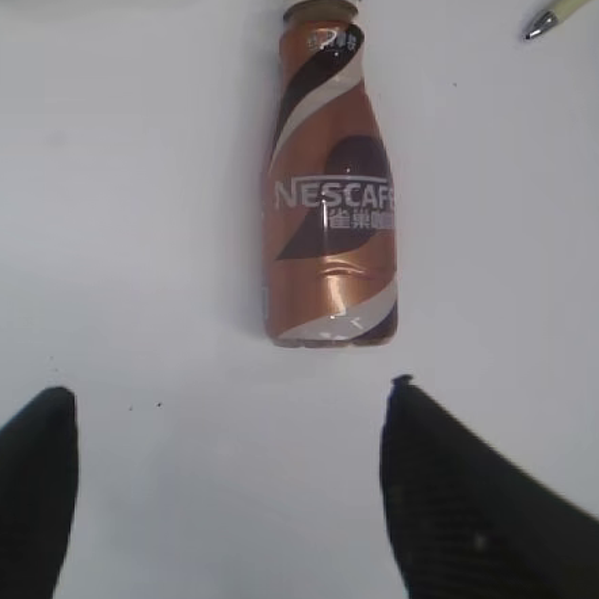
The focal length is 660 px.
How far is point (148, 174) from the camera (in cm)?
30.9
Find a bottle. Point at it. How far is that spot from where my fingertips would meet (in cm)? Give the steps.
Where the fingertips would meet: at (230, 434), depth ≈ 12.0 cm
Bottle: at (328, 179), depth ≈ 26.7 cm
Ahead = object depth − fingertip depth = 26.7 − 12.0 = 14.7 cm
Right of the fingertips ≈ 4.2 cm
Down from the fingertips ≈ -6.3 cm
Straight-line distance = √(ahead² + right² + down²) = √(14.7² + 4.2² + (-6.3)²) = 16.5 cm
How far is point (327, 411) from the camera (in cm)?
32.0
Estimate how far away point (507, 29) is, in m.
0.343
